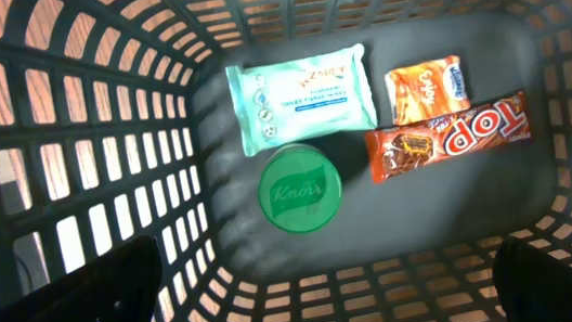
**Question:** Which direction should the green lid be nudged, left or right, to bring it sideways toward the brown-orange snack bar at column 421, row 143 in the picture? Return JSON.
**Answer:** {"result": "right"}

**Question:** Leave the leftmost of the two items and take the other. Which one gets taken, the brown-orange snack bar or the green lid? Return JSON.
**Answer:** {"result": "the brown-orange snack bar"}

